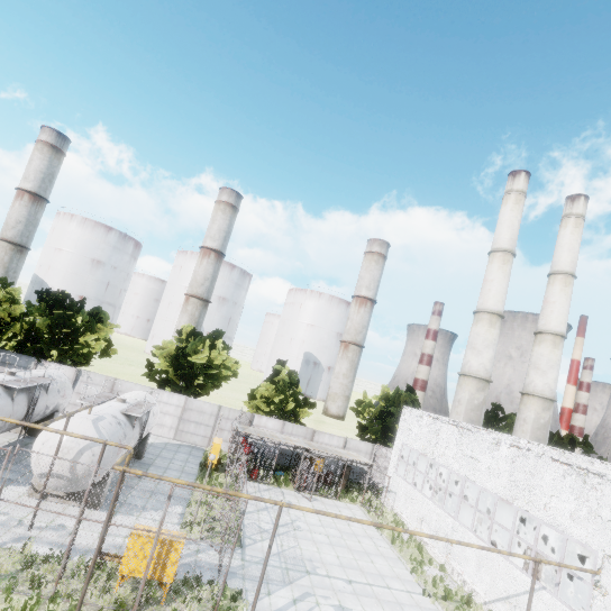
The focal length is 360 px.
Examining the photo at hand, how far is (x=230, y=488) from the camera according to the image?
21859 millimetres

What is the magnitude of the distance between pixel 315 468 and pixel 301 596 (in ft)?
42.1

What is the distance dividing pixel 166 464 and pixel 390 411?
21659 mm

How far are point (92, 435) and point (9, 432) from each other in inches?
461

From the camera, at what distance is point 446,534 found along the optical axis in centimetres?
2037

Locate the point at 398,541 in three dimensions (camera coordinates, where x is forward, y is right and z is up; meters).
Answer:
(21.27, 5.67, -14.60)

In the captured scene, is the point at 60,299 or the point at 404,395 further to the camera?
the point at 404,395

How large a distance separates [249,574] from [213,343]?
2163cm

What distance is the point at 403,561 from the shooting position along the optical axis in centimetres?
1896

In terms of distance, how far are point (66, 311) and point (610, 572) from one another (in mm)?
36098

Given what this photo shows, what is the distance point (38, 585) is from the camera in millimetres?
10504

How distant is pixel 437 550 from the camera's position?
20.6 metres

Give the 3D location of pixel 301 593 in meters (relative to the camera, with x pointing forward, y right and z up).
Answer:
(13.86, -0.16, -11.71)

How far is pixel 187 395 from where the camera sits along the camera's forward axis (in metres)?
33.0

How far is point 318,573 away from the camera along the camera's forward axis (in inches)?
616

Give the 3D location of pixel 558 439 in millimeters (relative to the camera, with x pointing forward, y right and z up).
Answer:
(41431, 29575, -15911)

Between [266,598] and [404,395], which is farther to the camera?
[404,395]

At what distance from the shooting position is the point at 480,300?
1363 inches

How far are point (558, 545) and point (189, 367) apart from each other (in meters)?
29.1

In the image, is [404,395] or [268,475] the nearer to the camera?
[268,475]

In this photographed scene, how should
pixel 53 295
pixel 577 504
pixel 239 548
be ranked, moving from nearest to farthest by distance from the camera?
pixel 577 504
pixel 239 548
pixel 53 295

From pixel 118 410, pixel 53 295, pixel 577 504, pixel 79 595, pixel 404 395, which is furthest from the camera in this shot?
pixel 404 395

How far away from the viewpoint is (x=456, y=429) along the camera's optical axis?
22554mm
